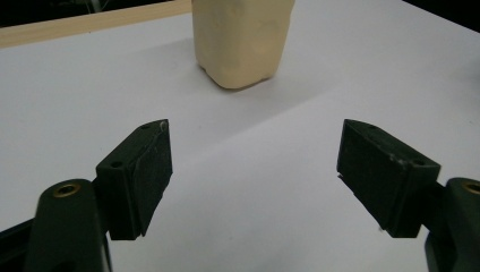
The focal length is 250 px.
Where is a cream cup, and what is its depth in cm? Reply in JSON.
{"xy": [243, 39], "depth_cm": 22.7}
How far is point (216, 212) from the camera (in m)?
0.187
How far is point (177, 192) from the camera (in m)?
0.195
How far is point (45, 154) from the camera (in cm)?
20.4
